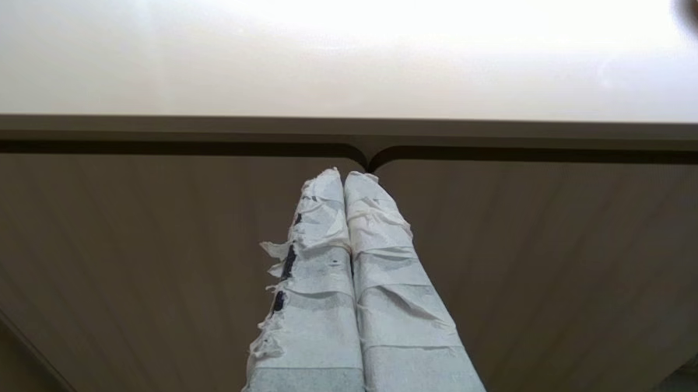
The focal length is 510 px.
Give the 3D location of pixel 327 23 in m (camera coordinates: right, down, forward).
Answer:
(-0.020, -0.147, 0.439)

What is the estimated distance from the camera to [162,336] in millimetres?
575

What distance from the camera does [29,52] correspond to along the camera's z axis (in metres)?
0.391

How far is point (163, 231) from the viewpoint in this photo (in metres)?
0.431

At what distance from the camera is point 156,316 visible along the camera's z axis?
54.0 centimetres

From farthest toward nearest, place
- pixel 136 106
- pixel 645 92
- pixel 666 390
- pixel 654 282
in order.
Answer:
pixel 666 390 > pixel 654 282 > pixel 645 92 > pixel 136 106

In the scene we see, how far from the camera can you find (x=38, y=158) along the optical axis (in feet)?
1.196

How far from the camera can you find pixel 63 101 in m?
0.354

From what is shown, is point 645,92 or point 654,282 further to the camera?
point 654,282

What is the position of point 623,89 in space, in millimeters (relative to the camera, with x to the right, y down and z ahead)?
(204, -79, 401)

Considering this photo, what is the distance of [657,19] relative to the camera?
1.544 ft

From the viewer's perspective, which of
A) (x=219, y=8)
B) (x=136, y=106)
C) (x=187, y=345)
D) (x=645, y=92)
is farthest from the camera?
(x=187, y=345)

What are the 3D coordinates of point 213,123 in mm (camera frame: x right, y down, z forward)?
(-97, -52, 357)

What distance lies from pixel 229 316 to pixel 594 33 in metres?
0.440

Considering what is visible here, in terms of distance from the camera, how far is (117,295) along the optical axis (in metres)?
0.506

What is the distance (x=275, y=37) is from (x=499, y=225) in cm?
24.4

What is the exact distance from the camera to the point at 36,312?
0.534 meters

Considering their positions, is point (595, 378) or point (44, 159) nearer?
point (44, 159)

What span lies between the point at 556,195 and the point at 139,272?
380 mm

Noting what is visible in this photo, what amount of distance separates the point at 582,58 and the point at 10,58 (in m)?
0.458

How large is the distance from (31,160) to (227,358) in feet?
1.181

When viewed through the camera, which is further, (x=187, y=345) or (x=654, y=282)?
(x=187, y=345)

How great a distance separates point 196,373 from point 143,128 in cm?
42.3
